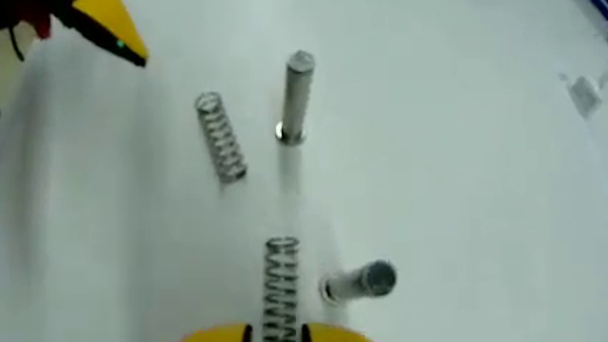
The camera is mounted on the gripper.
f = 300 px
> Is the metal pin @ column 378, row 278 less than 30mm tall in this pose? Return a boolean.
false
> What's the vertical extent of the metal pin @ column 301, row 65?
~58mm
